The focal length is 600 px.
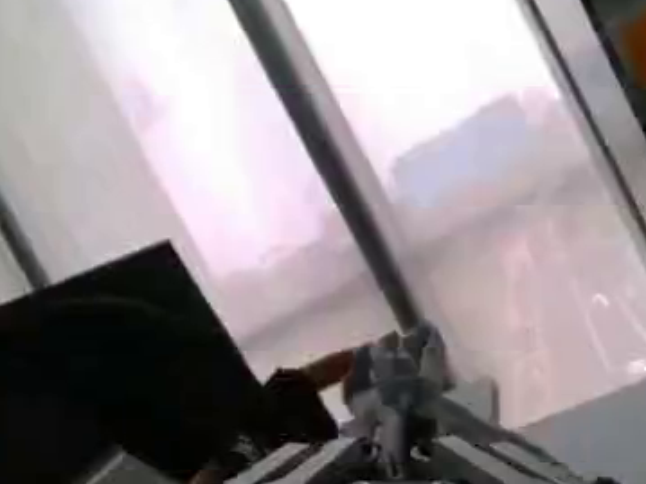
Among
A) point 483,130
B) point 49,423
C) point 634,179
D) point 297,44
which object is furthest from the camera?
point 297,44

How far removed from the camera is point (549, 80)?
1.582m

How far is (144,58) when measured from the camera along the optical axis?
6.599 feet

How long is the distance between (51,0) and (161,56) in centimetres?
44.5

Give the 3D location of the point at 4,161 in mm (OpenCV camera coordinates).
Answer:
(-1166, -293, 2259)

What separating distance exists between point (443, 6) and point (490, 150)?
413 millimetres

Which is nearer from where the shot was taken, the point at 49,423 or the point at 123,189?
the point at 49,423

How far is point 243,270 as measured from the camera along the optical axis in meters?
2.027

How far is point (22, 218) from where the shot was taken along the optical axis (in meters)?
2.278

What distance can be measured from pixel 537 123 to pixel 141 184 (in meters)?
1.307

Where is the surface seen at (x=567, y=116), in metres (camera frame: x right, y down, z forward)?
(0.658, -0.337, 1.581)

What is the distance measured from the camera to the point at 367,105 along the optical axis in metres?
1.790

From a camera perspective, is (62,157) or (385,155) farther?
(62,157)

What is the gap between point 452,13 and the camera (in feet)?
5.428

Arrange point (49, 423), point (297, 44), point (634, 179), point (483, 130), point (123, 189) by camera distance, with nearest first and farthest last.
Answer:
point (49, 423)
point (634, 179)
point (483, 130)
point (297, 44)
point (123, 189)

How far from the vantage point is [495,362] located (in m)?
1.781

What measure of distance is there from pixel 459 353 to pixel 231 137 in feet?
3.289

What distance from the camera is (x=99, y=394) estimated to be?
0.752 metres

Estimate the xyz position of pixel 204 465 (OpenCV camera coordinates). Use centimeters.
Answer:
(-16.7, 31.6, 82.8)

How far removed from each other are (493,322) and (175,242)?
1.105 m

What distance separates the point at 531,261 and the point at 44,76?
1.749 metres

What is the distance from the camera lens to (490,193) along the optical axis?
1.703 meters
